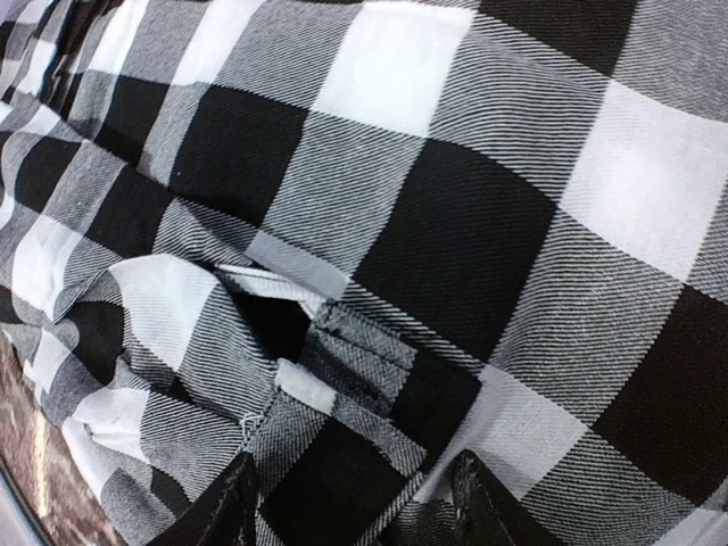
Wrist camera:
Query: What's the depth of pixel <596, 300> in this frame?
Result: It's about 3.2 inches away.
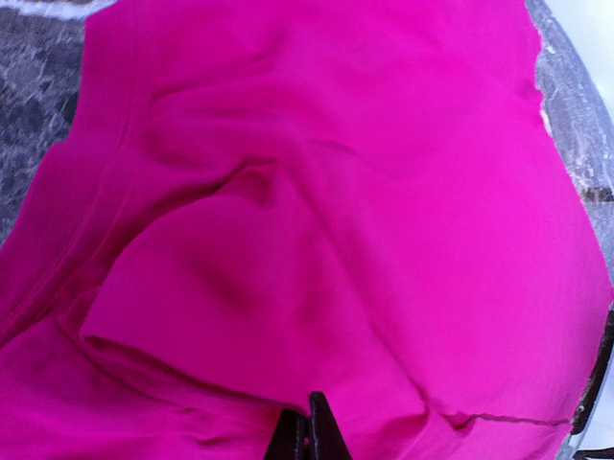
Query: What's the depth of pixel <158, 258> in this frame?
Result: It's about 3.9 inches away.
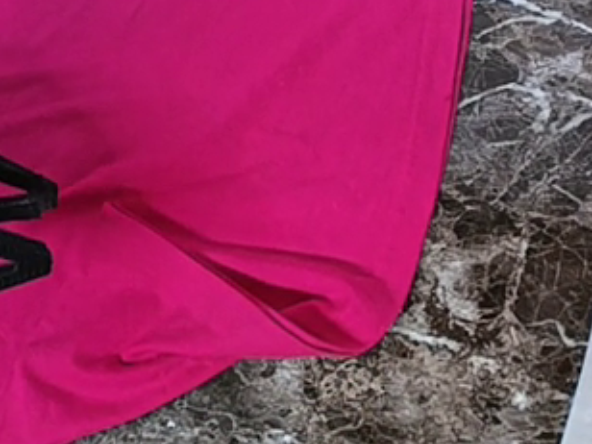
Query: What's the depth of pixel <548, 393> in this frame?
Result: It's about 11.6 inches away.
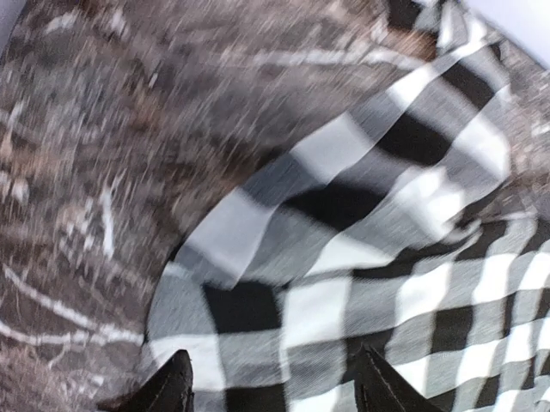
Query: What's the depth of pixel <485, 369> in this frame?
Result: It's about 7.8 inches away.
